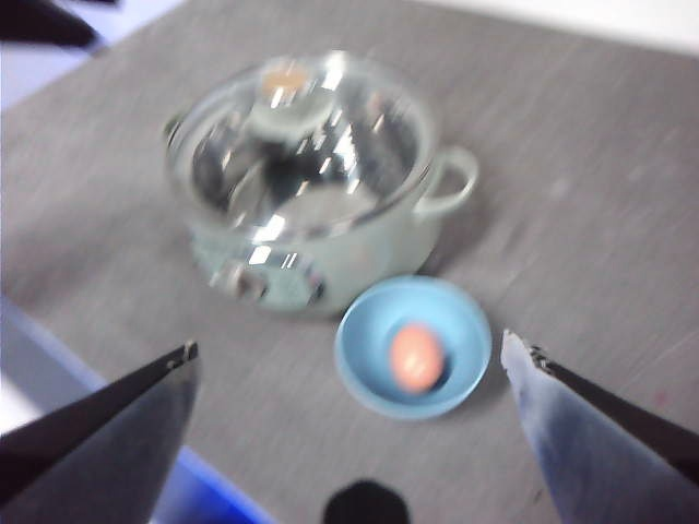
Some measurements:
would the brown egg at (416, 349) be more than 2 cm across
Yes.

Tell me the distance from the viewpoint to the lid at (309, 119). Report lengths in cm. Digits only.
39

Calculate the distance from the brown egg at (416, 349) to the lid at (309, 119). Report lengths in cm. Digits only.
20

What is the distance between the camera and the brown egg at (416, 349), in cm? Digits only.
40

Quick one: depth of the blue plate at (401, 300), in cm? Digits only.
42

